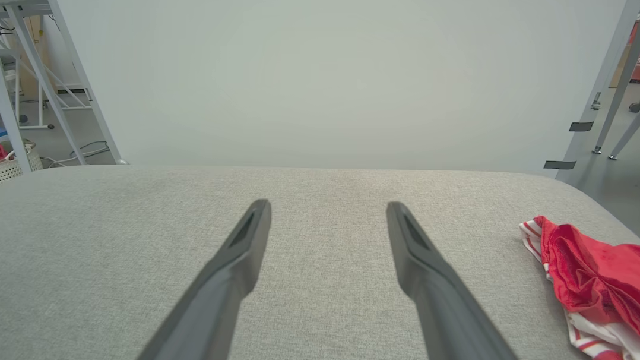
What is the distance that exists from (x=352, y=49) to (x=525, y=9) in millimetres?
323

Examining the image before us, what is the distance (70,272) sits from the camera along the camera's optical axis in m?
0.312

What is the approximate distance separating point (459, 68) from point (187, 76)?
61.4 cm

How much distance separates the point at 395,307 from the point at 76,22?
0.909m

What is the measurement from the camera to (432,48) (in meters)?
0.583

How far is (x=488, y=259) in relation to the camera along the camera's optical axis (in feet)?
1.029

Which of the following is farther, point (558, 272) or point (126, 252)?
point (126, 252)

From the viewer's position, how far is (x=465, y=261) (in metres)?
0.310

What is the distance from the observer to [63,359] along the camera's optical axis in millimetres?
237

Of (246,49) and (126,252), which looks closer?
(126,252)

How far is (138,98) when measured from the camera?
0.749 m

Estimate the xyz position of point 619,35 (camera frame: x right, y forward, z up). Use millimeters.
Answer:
(561, 518, 271)

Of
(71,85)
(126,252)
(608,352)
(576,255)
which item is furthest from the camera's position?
(71,85)

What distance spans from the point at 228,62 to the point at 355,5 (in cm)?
30.4

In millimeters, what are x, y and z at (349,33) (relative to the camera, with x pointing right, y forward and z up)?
(61, 592, 298)

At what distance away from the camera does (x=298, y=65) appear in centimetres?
64.1

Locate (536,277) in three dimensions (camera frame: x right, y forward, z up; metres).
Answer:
(0.221, 0.292, -0.099)

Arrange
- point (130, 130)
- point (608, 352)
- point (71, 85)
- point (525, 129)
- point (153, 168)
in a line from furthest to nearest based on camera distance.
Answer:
point (71, 85)
point (130, 130)
point (525, 129)
point (153, 168)
point (608, 352)

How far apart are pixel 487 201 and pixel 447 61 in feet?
1.066

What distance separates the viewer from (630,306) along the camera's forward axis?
213 millimetres

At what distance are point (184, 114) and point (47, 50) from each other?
2.724 metres

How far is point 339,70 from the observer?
0.634 meters
